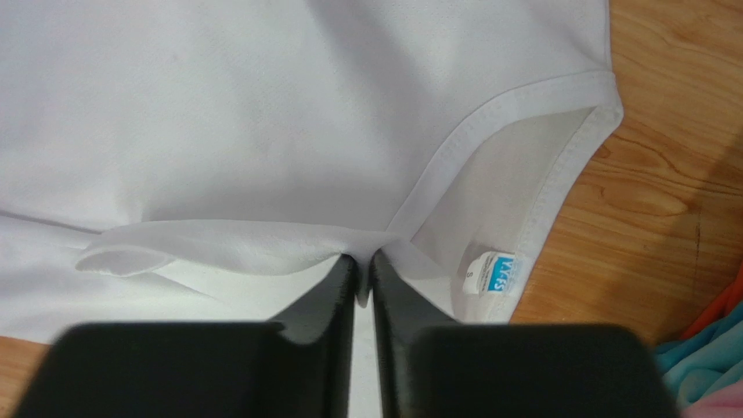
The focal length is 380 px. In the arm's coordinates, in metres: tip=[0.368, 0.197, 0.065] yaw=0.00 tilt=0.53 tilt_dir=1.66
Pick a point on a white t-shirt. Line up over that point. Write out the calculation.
White t-shirt: pixel (262, 130)
Where the gripper would land: (371, 210)
Offset right in the picture ≈ -0.053 m
Offset up in the picture ≈ 0.040 m
Picture right, in the arm's axes = (cos(yaw), sin(yaw)) = (cos(0.00), sin(0.00)) = (1.000, 0.000)
Picture up, in the arm's axes = (-sin(yaw), cos(yaw)) = (0.000, 1.000)
Move = offset right * picture right + offset up * picture up = -0.053 * (1.000, 0.000) + 0.040 * (0.000, 1.000) = (-0.053, 0.040) m
Goal = tip + move = (0.368, 0.197) + (-0.053, 0.040) = (0.315, 0.237) m
Length of the move = sqrt((-0.053)^2 + 0.040^2) = 0.066 m
Already lined up (within 0.02 m)? 0.066 >= 0.02, so no
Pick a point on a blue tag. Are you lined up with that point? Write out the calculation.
Blue tag: pixel (496, 276)
Where the gripper would land: (371, 210)
Offset right in the picture ≈ 0.067 m
Offset up in the picture ≈ -0.037 m
Picture right, in the arm's axes = (cos(yaw), sin(yaw)) = (cos(0.00), sin(0.00)) = (1.000, 0.000)
Picture up, in the arm's axes = (-sin(yaw), cos(yaw)) = (0.000, 1.000)
Move = offset right * picture right + offset up * picture up = 0.067 * (1.000, 0.000) + (-0.037) * (0.000, 1.000) = (0.067, -0.037) m
Goal = tip + move = (0.368, 0.197) + (0.067, -0.037) = (0.435, 0.160) m
Length of the move = sqrt(0.067^2 + (-0.037)^2) = 0.077 m
Lined up (within 0.02 m)? 0.077 >= 0.02, so no
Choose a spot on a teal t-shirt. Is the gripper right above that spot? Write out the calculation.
Teal t-shirt: pixel (698, 366)
Where the gripper would land: (371, 210)
Offset right in the picture ≈ 0.161 m
Offset up in the picture ≈ -0.070 m
Picture right, in the arm's axes = (cos(yaw), sin(yaw)) = (cos(0.00), sin(0.00)) = (1.000, 0.000)
Picture up, in the arm's axes = (-sin(yaw), cos(yaw)) = (0.000, 1.000)
Move = offset right * picture right + offset up * picture up = 0.161 * (1.000, 0.000) + (-0.070) * (0.000, 1.000) = (0.161, -0.070) m
Goal = tip + move = (0.368, 0.197) + (0.161, -0.070) = (0.529, 0.127) m
Length of the move = sqrt(0.161^2 + (-0.070)^2) = 0.176 m
Lined up (within 0.02 m)? 0.176 >= 0.02, so no
